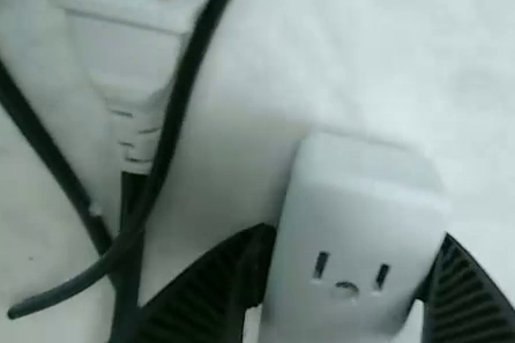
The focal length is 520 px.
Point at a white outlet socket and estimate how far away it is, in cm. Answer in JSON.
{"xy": [346, 246], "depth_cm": 11.2}
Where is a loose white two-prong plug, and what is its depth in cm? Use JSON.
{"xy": [127, 15], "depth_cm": 10.8}
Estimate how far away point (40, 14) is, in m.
0.121
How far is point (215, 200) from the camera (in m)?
0.137
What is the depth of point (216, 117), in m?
0.124
